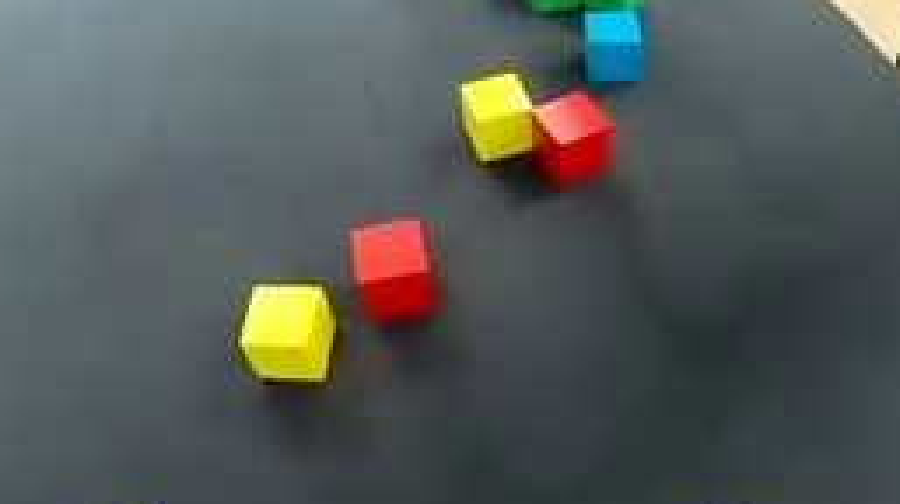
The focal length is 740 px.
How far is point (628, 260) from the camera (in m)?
0.334
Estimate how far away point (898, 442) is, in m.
0.258
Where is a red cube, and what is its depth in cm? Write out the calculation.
Location: (397, 281)
Edges: (385, 226), (403, 319)
Size in the image = sqrt((403 - 385)^2 + (319 - 226)^2) = 95 px
Physical size ≈ 4.1 cm
Distance from the camera = focal length * physical size / size in the image = 740 * 4.1 / 95 = 31.9 cm
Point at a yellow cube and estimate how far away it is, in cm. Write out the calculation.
Location: (288, 334)
Edges: (243, 334), (334, 334)
Size in the image = 334 - 243 = 91 px
Physical size ≈ 3.8 cm
Distance from the camera = focal length * physical size / size in the image = 740 * 3.8 / 91 = 30.9 cm
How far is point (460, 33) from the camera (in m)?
0.457
